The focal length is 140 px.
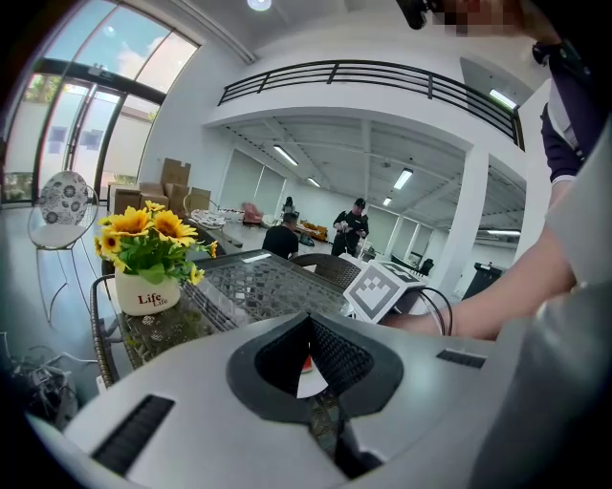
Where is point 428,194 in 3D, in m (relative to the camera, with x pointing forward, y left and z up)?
(3.150, -3.293, 1.349)

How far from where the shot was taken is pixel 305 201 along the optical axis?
5.587 meters

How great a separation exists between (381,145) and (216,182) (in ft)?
13.355

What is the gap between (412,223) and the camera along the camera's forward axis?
4.694 metres

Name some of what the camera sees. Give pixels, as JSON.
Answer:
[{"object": "plate", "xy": [314, 385]}]

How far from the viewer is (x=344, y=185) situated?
16.472ft

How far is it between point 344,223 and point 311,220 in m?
3.604

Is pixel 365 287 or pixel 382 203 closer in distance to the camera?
pixel 365 287

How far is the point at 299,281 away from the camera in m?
0.504

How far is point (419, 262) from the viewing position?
490.1cm

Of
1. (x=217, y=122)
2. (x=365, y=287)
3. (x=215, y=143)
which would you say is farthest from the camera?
(x=215, y=143)

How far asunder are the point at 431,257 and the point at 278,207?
6562 mm

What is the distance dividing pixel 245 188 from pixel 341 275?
15.533 ft

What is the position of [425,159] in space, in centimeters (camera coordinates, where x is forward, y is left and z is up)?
(198.5, -213.4, 153.1)

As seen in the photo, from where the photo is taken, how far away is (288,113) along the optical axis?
1.742 m

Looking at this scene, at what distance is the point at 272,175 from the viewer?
17.150 feet

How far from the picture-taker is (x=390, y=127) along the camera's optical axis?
5.362 feet

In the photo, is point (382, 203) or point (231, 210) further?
point (382, 203)
